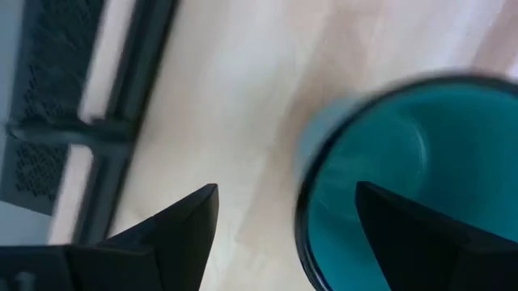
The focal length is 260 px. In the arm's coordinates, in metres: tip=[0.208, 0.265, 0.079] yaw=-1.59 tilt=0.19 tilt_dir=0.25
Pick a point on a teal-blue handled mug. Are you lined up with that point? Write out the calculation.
Teal-blue handled mug: pixel (405, 178)
Going straight down, the gripper lands at: (281, 155)
Offset right in the image ≈ 0.088 m
Offset up in the image ≈ -0.014 m
Image right, in the arm's axes = (cos(yaw), sin(yaw)) = (cos(-1.59), sin(-1.59)) = (-0.019, -1.000)
Image up, in the arm's axes = (-sin(yaw), cos(yaw)) = (1.000, -0.019)
Move = offset right * image right + offset up * image up = 0.088 * (-0.019, -1.000) + (-0.014) * (1.000, -0.019) = (-0.016, -0.088) m
Goal = tip + move = (0.208, 0.265) + (-0.016, -0.088) = (0.192, 0.177) m
Distance to move = sqrt((-0.016)^2 + (-0.088)^2) = 0.089 m
Lined up (within 0.02 m)? 0.089 >= 0.02, so no
